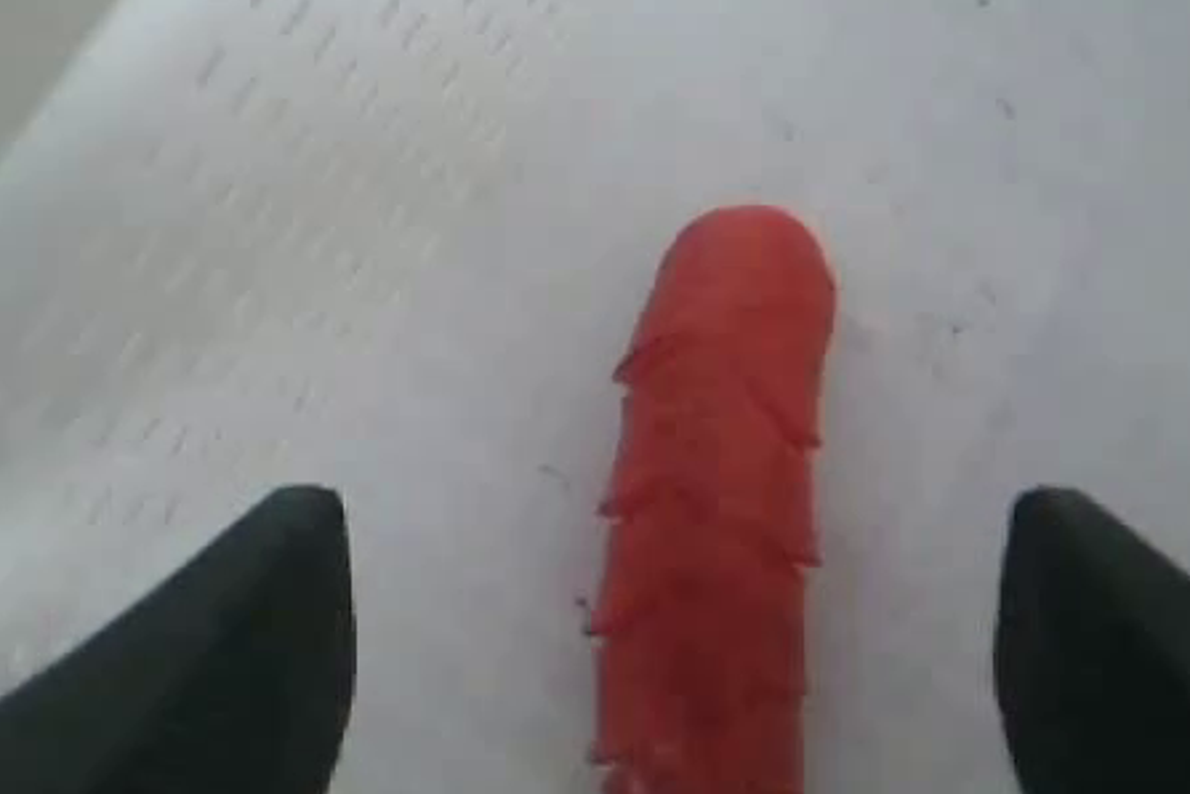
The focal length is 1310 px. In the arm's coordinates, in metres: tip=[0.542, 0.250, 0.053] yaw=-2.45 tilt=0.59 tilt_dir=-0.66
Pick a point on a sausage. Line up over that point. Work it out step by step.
Sausage: at (717, 353)
Spot straight below the gripper: (731, 561)
Error right in the image ≈ -0.003 m
Error up in the image ≈ 0.027 m
Image right, in the arm's axes = (cos(yaw), sin(yaw)) = (cos(-2.45), sin(-2.45)) = (-0.770, -0.638)
Image up, in the arm's axes = (-sin(yaw), cos(yaw)) = (0.638, -0.770)
Move = error right · image right + error up · image up = -0.003 · (-0.770, -0.638) + 0.027 · (0.638, -0.770) = (0.020, -0.019) m
Goal = tip + move = (0.542, 0.250) + (0.020, -0.019) = (0.562, 0.231) m
Distance to move = √(0.020² + (-0.019)²) = 0.028 m
Lined up before the move (within 0.02 m)? 0.028 ≥ 0.02, so no
